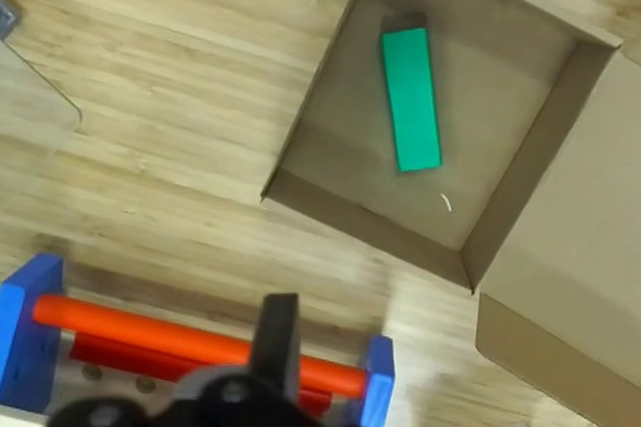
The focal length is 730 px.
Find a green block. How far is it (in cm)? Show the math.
Position in the image: (403, 44)
Edges: (403, 30), (419, 169)
Size in pixels = √((419 − 403)² + (169 − 30)²) = 140 px
True size ≈ 9.0 cm
Distance from the camera = focal length × true size ÷ size in pixels = 730 × 9.0 ÷ 140 = 46.9 cm
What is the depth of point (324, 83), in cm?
48.4
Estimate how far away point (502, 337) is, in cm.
42.9
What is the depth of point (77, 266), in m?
0.53
